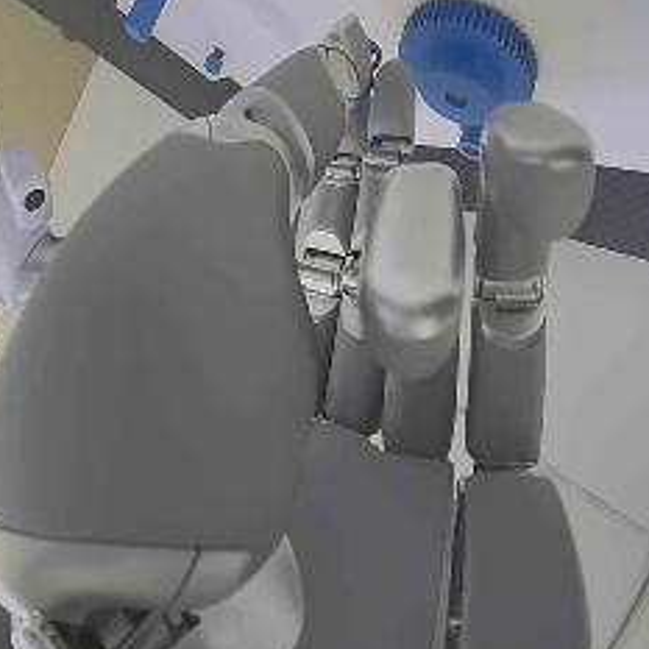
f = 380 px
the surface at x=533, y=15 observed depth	10.5 centimetres
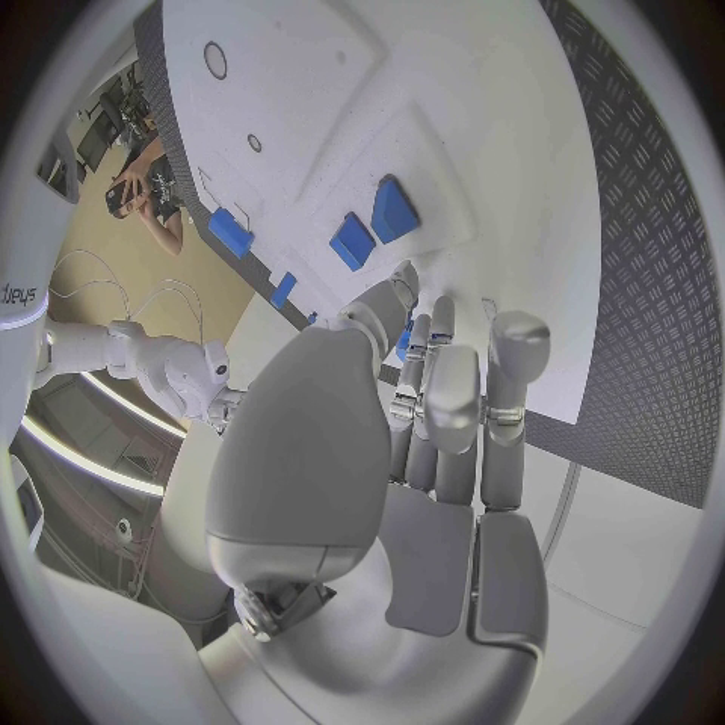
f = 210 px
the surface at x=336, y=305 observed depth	23.6 centimetres
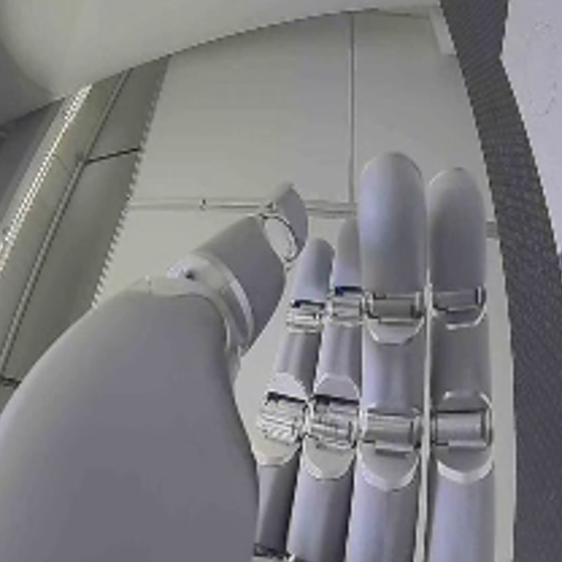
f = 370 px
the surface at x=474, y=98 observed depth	44.0 centimetres
